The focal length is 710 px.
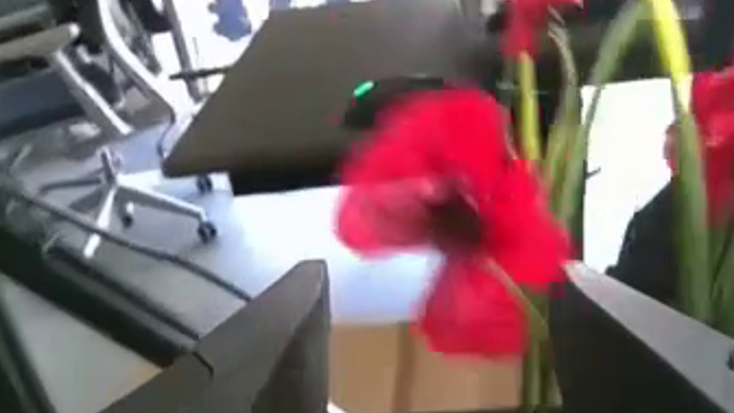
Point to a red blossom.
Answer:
(453, 213)

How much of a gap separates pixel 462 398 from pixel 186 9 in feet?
9.40

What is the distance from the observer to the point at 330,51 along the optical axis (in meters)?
0.94

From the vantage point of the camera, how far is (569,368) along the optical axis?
0.10 metres

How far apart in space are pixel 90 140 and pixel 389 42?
1.66 meters

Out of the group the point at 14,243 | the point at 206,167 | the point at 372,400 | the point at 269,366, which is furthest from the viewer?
the point at 206,167

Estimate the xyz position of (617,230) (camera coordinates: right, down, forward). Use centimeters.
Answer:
(11.0, 1.0, 31.1)

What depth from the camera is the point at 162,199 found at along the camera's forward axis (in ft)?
8.24

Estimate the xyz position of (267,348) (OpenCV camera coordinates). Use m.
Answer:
(-0.010, 0.015, 0.076)

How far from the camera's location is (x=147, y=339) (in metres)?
0.34

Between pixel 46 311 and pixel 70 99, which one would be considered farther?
pixel 70 99

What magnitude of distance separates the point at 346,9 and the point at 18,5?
2364 mm

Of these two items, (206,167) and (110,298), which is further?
(206,167)

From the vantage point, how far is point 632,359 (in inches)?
3.07

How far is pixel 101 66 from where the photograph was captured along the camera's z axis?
2.24m

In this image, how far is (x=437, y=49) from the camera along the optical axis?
847 mm

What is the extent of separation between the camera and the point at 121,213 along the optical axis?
255.5cm
